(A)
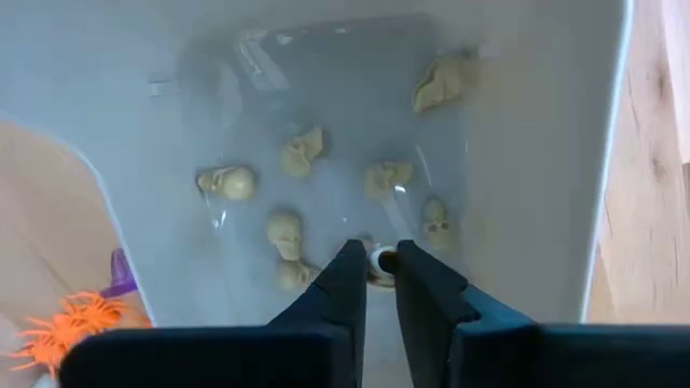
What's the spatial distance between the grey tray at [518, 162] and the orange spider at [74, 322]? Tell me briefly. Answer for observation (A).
~0.247 m
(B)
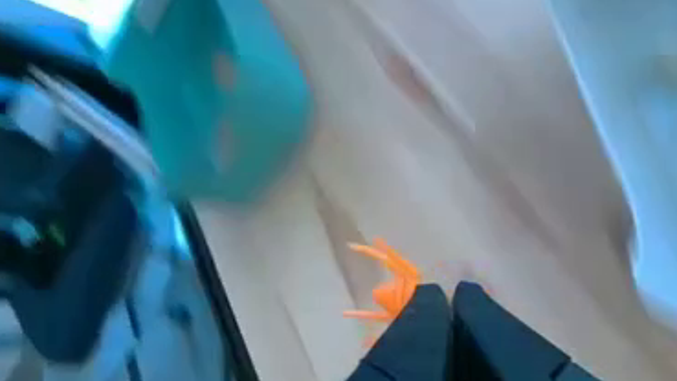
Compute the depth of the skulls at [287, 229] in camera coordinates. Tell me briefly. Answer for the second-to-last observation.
It's 0.171 m away.
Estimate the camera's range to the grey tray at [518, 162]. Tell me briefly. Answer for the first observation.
That's 0.161 m.
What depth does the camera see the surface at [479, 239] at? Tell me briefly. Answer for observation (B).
That's 0.308 m.
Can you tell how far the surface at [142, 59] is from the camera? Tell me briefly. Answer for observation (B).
The camera is 0.545 m from the surface at [142, 59].
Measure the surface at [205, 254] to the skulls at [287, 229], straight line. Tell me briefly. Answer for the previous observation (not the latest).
Best guess: 0.046 m.
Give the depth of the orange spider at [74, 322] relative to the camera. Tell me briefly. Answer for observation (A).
The depth is 0.191 m.
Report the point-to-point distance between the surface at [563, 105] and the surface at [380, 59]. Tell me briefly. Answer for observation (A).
0.084 m
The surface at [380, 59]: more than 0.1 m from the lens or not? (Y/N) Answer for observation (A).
Y.
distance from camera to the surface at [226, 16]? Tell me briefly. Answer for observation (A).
It's roughly 0.140 m from the lens.
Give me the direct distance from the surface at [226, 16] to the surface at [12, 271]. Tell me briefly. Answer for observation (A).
I'd say 0.173 m.
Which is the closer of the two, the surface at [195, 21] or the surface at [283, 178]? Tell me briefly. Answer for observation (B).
The surface at [283, 178] is closer to the camera.
